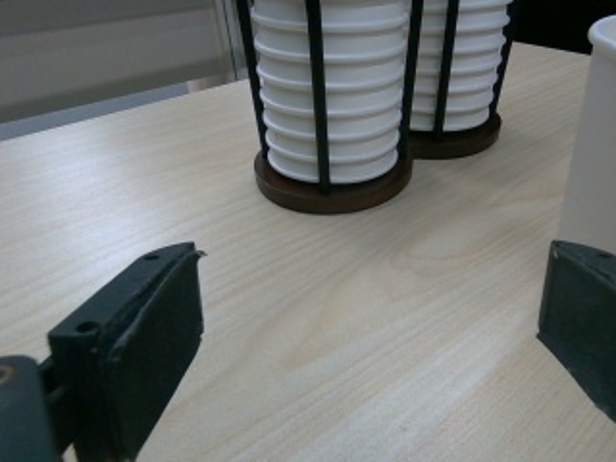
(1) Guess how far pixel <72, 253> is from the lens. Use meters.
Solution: about 0.242 meters
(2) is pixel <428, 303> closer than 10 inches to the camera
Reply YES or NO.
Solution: YES
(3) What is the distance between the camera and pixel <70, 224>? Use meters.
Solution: about 0.265 meters
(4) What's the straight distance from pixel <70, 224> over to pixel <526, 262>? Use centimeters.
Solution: about 26.3 centimeters
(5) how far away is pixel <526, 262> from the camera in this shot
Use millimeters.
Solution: about 205 millimeters
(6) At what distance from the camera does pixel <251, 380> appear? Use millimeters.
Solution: about 167 millimeters
